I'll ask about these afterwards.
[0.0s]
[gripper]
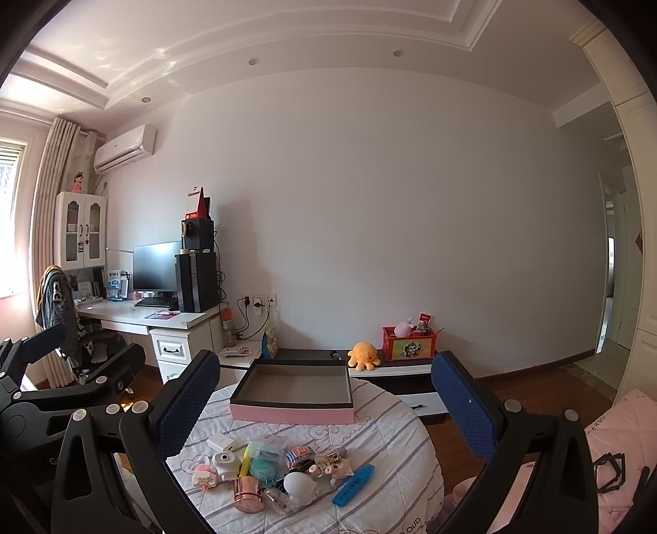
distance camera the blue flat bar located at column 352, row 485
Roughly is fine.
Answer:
0.3 m.
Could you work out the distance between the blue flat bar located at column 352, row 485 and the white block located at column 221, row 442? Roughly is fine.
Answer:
0.3 m.
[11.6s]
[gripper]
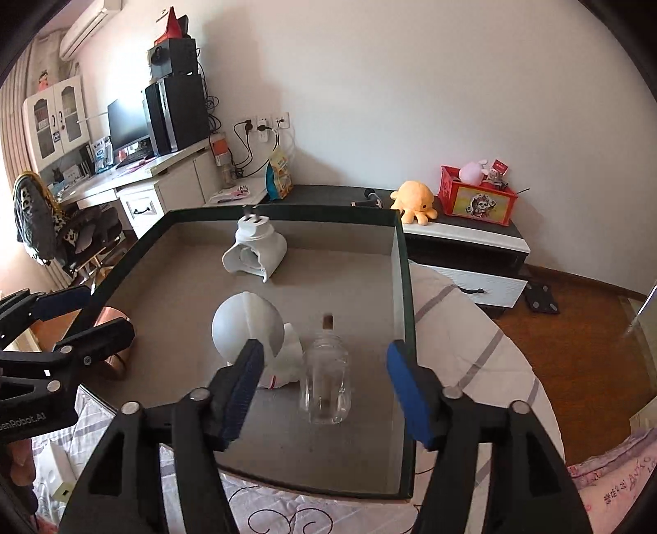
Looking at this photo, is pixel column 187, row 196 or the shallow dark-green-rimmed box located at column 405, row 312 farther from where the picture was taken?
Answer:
Pixel column 187, row 196.
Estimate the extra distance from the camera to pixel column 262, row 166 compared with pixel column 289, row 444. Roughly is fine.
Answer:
1.1 m.
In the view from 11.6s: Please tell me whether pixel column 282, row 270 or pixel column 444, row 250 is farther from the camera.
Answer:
Pixel column 444, row 250.
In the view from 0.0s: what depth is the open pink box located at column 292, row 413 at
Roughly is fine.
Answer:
0.5 m.
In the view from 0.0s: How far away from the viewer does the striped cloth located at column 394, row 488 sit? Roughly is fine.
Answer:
0.3 m.
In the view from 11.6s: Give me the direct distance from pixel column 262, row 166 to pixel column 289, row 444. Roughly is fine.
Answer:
1.3 m.
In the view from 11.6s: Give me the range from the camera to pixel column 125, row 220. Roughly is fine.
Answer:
1.7 m.
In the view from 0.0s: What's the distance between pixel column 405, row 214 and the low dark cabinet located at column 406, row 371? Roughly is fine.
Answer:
1.0 m.
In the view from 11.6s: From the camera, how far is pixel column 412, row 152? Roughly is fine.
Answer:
1.0 m.
